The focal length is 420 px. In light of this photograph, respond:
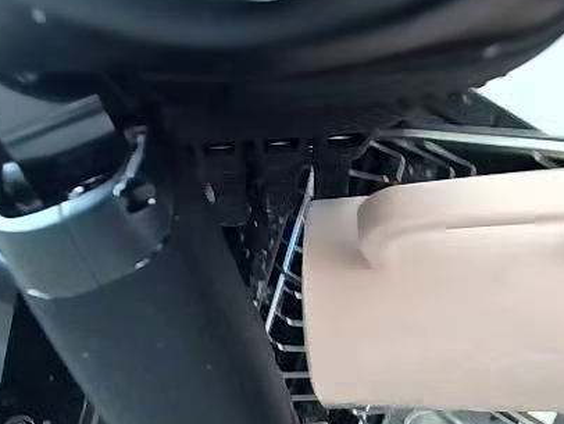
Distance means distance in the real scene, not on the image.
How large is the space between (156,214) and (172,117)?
0.016 metres

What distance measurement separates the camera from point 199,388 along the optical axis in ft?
0.236

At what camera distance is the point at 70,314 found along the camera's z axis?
0.061 metres

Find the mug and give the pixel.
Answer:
(473, 312)

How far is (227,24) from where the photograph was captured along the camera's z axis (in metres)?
0.049

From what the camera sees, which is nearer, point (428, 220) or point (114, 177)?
point (114, 177)

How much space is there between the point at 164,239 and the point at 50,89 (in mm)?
26

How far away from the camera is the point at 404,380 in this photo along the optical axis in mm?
151

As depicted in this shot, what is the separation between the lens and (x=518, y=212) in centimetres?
14.1

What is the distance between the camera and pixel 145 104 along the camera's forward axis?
0.061m

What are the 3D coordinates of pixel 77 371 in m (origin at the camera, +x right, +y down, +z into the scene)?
(-0.036, 0.028, 0.067)

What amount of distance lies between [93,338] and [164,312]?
0.013m

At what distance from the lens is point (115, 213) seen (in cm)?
5.6

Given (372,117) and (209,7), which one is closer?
(209,7)

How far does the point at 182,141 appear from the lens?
7.2cm

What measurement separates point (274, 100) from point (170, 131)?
1.7 cm

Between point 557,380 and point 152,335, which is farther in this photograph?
point 557,380

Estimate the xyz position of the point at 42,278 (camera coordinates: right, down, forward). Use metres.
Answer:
(-0.036, 0.010, 0.058)
